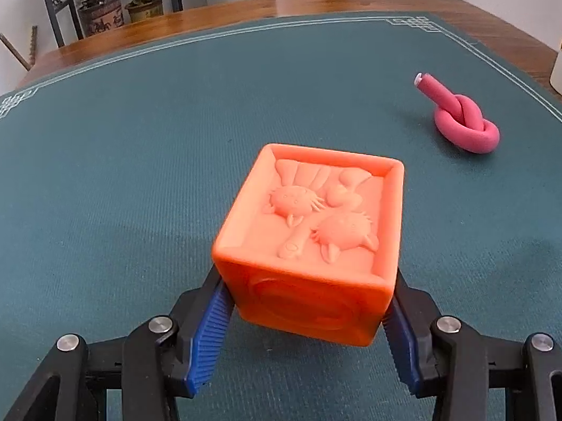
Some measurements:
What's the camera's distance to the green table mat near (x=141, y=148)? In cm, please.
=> I'd estimate 24 centimetres.
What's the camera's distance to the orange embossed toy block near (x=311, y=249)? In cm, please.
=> I'd estimate 9 centimetres.
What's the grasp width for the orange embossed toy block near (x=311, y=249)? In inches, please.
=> Best guess: 2 inches.
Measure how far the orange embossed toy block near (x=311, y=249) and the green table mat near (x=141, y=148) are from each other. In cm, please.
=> 21 centimetres
